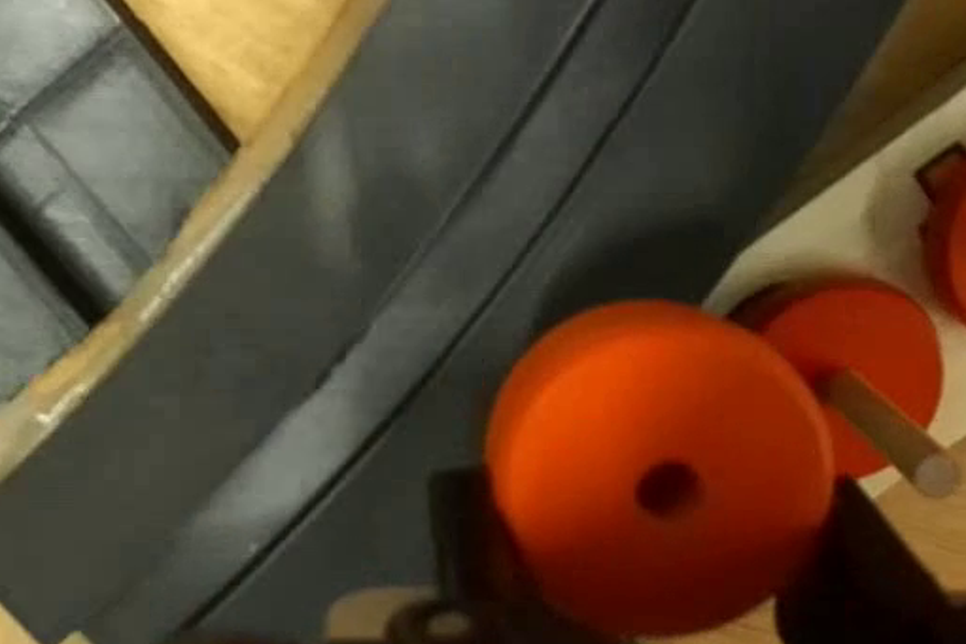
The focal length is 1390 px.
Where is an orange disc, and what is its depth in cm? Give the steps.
Location: (656, 442)
Edge pixels: (586, 314), (736, 614)
Apparent size = √((736 − 586)² + (614 − 314)²) = 335 px
Real size ≈ 3.8 cm
Distance = focal length × real size / apparent size = 1390 × 3.8 / 335 = 15.8 cm
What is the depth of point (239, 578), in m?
0.223
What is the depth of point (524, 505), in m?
0.156
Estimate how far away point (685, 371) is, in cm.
15.5
